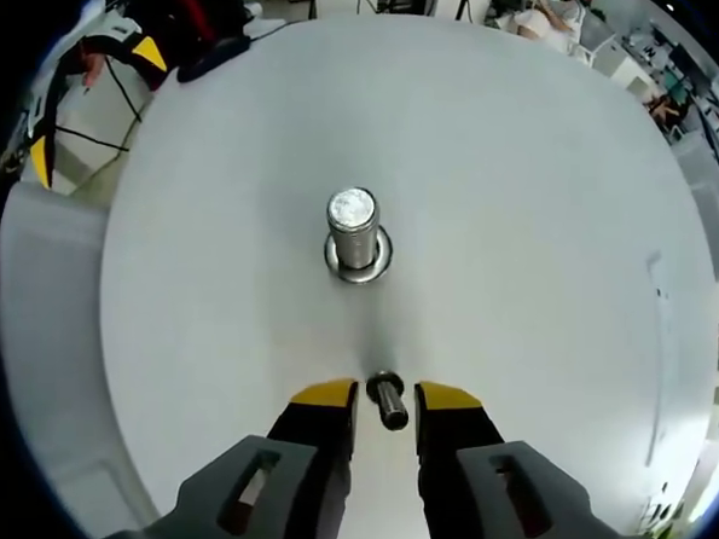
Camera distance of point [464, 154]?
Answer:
About 17.1 centimeters.
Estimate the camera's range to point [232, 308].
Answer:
About 14.6 centimeters.
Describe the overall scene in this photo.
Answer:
Two metal bolt-like pieces stand on a pale, smooth surface, the smaller one between a pair of dark gripper fingers with yellow tips. Around the edges of the view are cables, another black and yellow device, and a cluttered room in the background.
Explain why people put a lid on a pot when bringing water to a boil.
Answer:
A lid traps heat and steam, so the water boils sooner and uses less energy.
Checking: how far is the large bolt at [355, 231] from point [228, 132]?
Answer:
About 18.4 centimeters.
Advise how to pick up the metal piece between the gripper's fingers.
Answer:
Close the fingers gently around its shaft.
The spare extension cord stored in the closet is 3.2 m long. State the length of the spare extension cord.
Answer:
3.2 m
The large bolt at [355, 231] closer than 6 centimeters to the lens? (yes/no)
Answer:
No.
